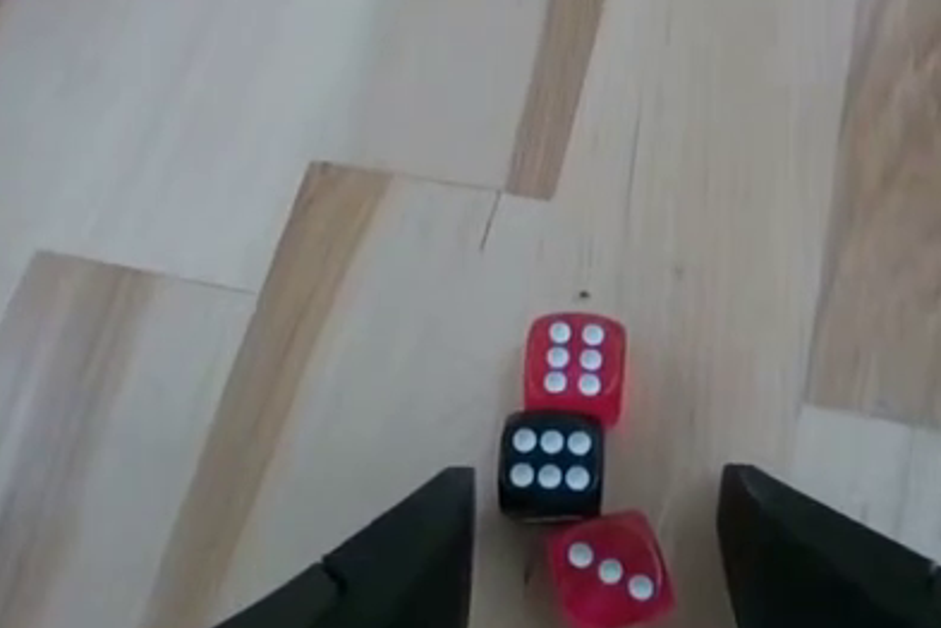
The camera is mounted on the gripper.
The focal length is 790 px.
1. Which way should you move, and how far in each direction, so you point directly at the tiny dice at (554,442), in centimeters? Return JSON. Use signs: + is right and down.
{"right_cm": -1, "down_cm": -1}
